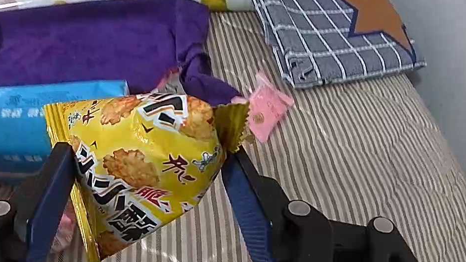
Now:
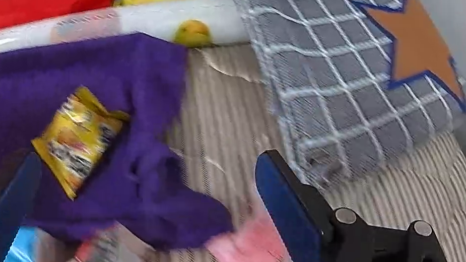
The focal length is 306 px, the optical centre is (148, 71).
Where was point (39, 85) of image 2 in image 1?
[102, 26]
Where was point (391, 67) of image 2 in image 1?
[352, 25]
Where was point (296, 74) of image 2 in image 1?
[283, 17]
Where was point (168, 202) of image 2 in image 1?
[205, 76]
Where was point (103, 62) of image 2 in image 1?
[151, 13]
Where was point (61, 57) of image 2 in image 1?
[120, 8]
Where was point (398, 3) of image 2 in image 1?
out of view
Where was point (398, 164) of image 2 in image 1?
[359, 85]
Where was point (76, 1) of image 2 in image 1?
out of view
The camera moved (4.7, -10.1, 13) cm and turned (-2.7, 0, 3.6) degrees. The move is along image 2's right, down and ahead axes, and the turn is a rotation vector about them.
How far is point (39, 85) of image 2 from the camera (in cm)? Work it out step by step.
Same point in image 1: (102, 26)
Lens distortion: too large to triangulate
Estimated depth ≈ 32.8 cm
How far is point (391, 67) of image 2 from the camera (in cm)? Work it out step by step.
Same point in image 1: (352, 25)
Lens distortion: too large to triangulate
Estimated depth ≈ 24.2 cm
